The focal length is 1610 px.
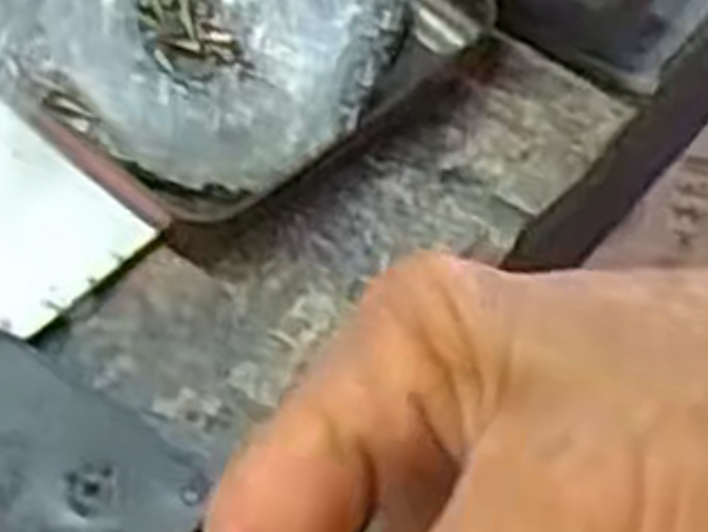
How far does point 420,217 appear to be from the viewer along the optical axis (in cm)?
34.2

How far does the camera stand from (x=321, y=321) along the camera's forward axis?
1.060ft

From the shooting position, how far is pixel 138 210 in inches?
13.08

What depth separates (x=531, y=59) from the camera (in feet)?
1.23

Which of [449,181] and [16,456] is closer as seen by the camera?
[16,456]

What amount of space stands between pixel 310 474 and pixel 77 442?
6.7cm

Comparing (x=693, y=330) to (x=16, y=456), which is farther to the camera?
(x=16, y=456)

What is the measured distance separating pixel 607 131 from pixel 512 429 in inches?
6.15

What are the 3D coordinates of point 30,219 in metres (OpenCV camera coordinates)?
(-0.067, -0.010, 0.334)

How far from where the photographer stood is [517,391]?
22.4cm

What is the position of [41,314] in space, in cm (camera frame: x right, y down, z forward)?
(-6.1, 0.9, 31.4)

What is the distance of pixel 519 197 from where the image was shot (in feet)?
1.14

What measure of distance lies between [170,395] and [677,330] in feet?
0.40

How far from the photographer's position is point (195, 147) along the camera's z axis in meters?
0.32

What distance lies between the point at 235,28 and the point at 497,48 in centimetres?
6.2

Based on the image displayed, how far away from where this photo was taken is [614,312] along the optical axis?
0.22 metres

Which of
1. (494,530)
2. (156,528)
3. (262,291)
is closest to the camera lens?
(494,530)

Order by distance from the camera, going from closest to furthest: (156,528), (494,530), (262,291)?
(494,530) < (156,528) < (262,291)

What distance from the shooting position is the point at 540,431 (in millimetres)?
215

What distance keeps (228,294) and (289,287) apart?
0.041 feet

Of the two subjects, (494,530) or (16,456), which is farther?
(16,456)

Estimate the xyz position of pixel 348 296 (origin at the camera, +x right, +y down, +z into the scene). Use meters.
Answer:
(-0.001, 0.006, 0.328)

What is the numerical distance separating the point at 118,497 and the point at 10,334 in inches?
1.68
